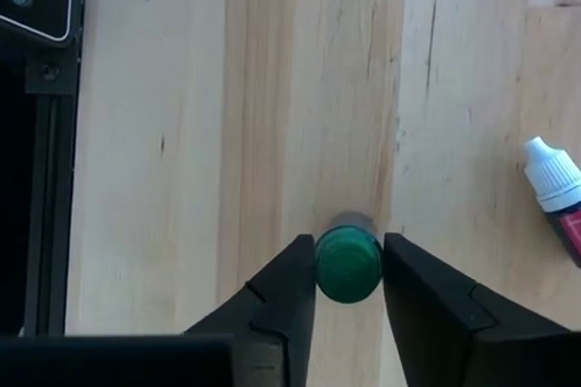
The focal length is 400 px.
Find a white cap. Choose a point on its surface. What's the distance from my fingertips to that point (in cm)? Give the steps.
Where the fingertips would meet: pixel (356, 255), depth ≈ 10.9 cm
White cap: pixel (562, 184), depth ≈ 13.0 cm
Forward = object depth - fingertip depth = 13.0 - 10.9 = 2.1 cm
Right of the fingertips ≈ 7.0 cm
Down from the fingertips ≈ -1.9 cm
Total distance = sqrt(forward^2 + right^2 + down^2) = sqrt(2.1^2 + 7.0^2 + (-1.9)^2) = 7.6 cm
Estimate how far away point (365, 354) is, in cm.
15.4
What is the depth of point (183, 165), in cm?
16.3
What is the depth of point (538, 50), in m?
0.145
